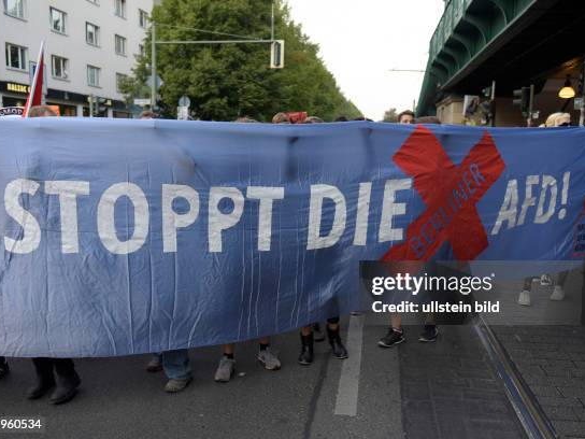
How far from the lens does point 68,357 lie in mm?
3417

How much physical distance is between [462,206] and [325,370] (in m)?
1.69

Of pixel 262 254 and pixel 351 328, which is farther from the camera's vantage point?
pixel 351 328

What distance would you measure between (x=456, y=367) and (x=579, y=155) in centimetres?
227

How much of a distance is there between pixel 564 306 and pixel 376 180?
277 centimetres

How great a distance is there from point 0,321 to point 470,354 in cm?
335

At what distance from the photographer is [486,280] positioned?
4540 mm

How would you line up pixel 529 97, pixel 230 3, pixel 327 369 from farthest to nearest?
pixel 230 3 > pixel 529 97 > pixel 327 369

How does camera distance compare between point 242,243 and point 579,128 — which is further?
point 579,128

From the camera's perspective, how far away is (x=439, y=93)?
3272 centimetres

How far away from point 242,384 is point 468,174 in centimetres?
237

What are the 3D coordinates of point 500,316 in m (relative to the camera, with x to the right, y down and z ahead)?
(1.95, 0.91, 5.03)

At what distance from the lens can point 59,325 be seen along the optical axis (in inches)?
133

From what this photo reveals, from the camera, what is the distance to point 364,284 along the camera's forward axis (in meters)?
4.00

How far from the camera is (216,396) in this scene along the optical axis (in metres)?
3.59

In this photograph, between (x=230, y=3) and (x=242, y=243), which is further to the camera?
(x=230, y=3)

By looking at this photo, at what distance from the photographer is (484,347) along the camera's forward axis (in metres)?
4.35

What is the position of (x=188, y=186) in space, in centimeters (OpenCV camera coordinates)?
(-67, -21, 349)

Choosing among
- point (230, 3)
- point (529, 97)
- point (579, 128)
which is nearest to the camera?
point (579, 128)

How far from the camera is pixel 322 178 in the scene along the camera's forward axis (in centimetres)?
383

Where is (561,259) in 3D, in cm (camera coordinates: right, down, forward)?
(242, 36, 481)

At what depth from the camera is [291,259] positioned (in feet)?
12.4

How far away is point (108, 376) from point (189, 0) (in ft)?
107
